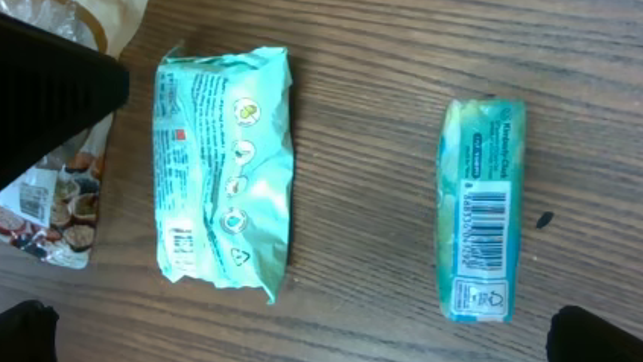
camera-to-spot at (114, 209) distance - 29.3 cm
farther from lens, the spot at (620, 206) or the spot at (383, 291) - The spot at (383, 291)
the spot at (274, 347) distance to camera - 26.1 cm
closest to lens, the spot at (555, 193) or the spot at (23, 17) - The spot at (555, 193)
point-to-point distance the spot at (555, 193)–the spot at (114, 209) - 23.7 cm
